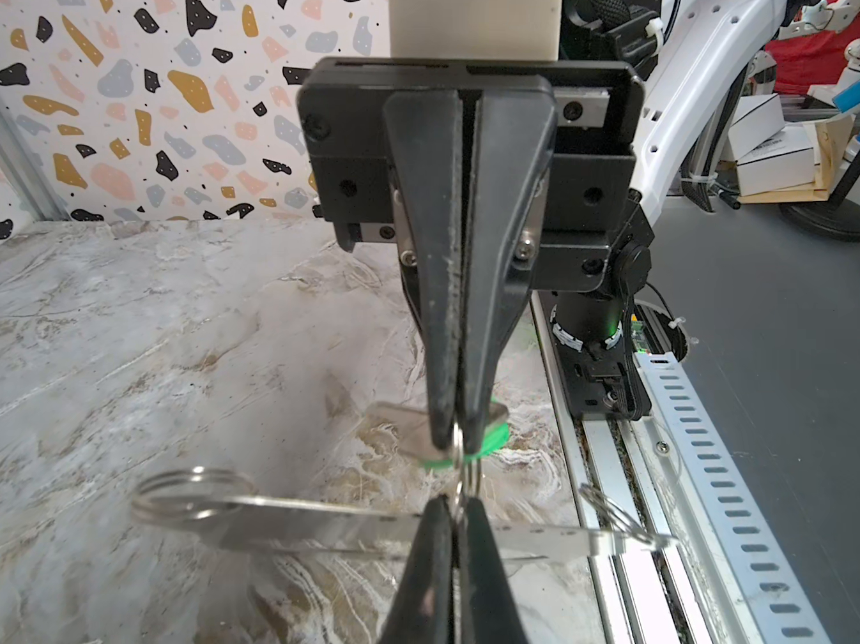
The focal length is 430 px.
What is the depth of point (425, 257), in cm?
9.7
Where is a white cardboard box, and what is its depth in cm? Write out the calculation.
Pixel: (777, 164)
Edges: (770, 137), (780, 188)
Size in the image = √((780 − 770)² + (188 − 137)²) = 52 px
Real size ≈ 7.3 cm
Distance = focal length × real size ÷ size in the image = 430 × 7.3 ÷ 52 = 60.4 cm
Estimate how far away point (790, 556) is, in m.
0.292
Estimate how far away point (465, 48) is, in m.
0.130
